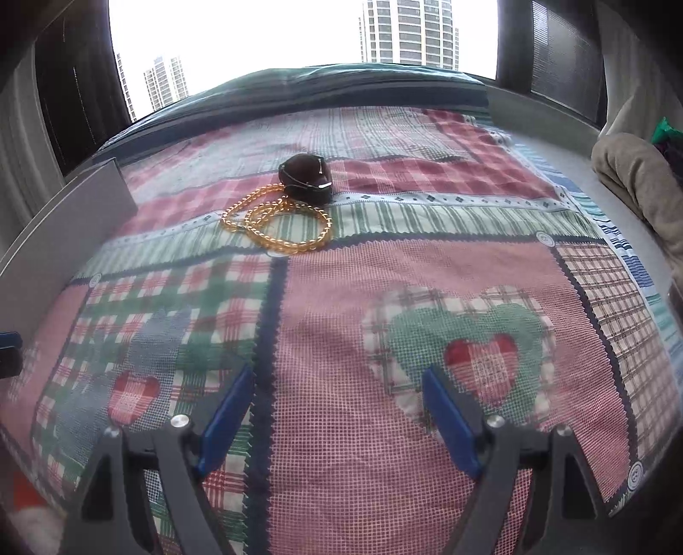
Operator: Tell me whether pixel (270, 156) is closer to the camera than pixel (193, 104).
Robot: yes
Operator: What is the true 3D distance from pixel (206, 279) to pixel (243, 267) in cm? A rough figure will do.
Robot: 3 centimeters
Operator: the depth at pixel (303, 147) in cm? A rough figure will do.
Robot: 35 centimeters
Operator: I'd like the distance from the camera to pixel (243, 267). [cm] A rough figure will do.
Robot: 19 centimeters
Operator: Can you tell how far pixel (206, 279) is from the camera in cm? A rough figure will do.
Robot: 19 centimeters
